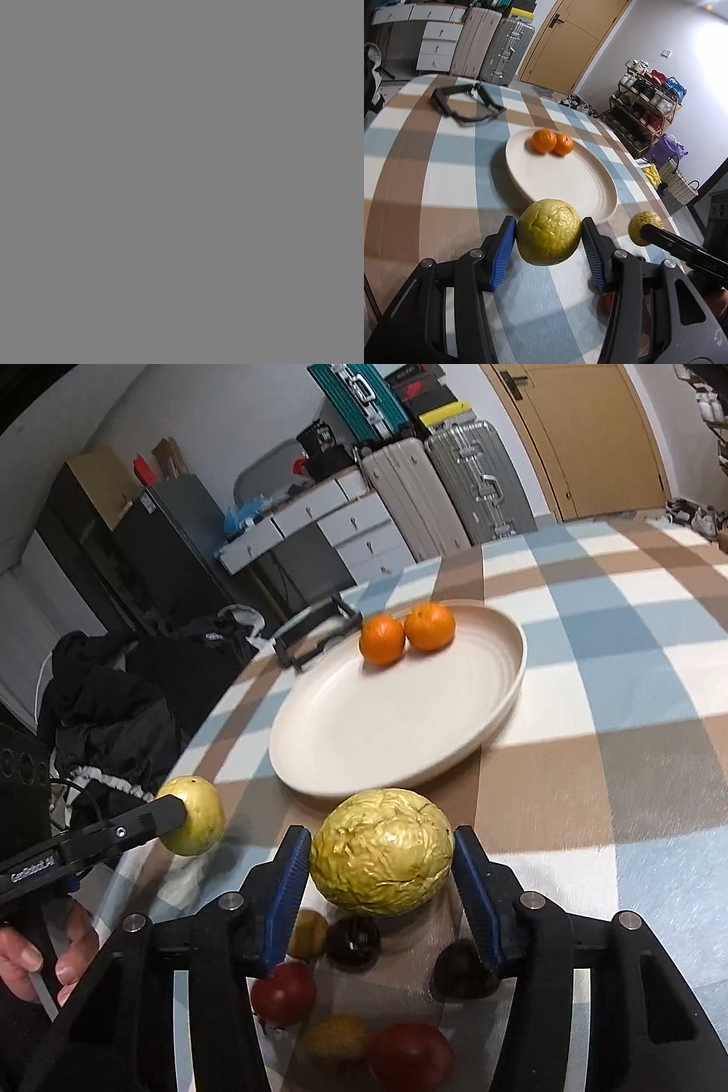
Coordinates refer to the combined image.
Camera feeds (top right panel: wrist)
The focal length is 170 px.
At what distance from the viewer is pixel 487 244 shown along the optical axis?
0.08 m

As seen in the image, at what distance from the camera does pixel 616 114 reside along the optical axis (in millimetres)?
1682

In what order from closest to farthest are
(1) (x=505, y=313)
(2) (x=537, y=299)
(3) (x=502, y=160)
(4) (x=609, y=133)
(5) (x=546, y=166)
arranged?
(1) (x=505, y=313), (2) (x=537, y=299), (3) (x=502, y=160), (5) (x=546, y=166), (4) (x=609, y=133)

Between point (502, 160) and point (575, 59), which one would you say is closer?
point (502, 160)

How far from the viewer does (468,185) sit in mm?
192

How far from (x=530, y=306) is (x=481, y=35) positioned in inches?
66.53

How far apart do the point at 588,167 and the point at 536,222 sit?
9.93 inches

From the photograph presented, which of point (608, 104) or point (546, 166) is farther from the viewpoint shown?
point (608, 104)

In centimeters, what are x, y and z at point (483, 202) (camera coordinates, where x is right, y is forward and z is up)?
(-7.2, 18.8, -2.4)

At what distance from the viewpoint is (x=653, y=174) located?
32.75 inches

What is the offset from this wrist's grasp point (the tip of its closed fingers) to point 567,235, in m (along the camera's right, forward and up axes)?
(0.011, -0.035, -0.001)

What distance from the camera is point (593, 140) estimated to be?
45.9 cm

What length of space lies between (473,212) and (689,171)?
70.12 inches

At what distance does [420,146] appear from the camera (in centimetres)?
18.9

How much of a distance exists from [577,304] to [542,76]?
8.048ft

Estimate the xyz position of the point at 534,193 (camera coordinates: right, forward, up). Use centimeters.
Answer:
(-1.5, 22.7, -1.6)

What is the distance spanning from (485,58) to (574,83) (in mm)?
1518

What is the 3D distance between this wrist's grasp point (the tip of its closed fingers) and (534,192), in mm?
101

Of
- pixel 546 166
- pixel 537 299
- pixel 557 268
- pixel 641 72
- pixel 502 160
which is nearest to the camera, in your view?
pixel 537 299

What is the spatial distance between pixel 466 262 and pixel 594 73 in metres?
2.72

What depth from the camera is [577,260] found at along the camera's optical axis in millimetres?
191

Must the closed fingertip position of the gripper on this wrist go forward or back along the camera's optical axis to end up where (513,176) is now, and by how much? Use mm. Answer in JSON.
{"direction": "forward", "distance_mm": 65}

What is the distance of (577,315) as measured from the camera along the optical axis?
0.14 metres

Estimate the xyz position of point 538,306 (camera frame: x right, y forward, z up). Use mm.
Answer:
(-8, 136, -121)

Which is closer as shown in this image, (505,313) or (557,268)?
(505,313)

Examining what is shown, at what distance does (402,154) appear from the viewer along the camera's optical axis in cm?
16.6

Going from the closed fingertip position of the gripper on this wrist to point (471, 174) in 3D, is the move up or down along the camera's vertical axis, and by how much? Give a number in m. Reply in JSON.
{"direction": "up", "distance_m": 0.038}
